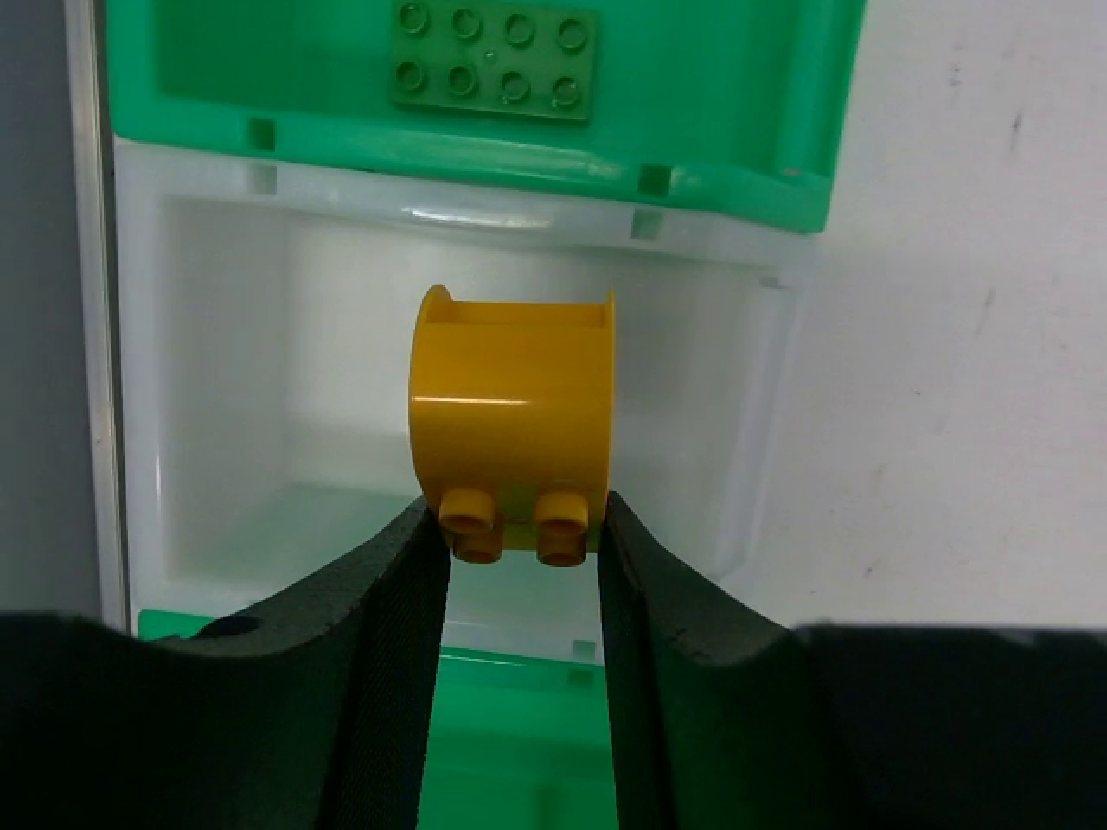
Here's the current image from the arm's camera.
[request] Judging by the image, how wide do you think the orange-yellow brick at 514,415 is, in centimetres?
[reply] 3.5 cm
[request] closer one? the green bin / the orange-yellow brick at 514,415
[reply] the orange-yellow brick
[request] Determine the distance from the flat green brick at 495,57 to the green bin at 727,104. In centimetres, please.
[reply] 7.5 cm
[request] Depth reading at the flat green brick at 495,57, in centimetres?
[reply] 20.5 cm
